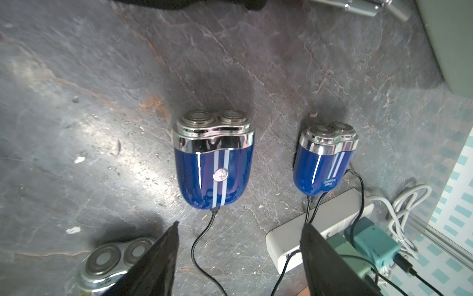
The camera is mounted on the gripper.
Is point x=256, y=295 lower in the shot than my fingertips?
Yes.

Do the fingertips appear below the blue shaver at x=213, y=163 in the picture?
Yes.

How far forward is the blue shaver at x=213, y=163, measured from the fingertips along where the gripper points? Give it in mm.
About 26mm.

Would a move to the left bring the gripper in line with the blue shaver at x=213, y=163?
Yes.

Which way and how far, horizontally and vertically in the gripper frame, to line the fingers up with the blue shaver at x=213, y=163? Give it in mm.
Left: 16mm, up: 30mm.

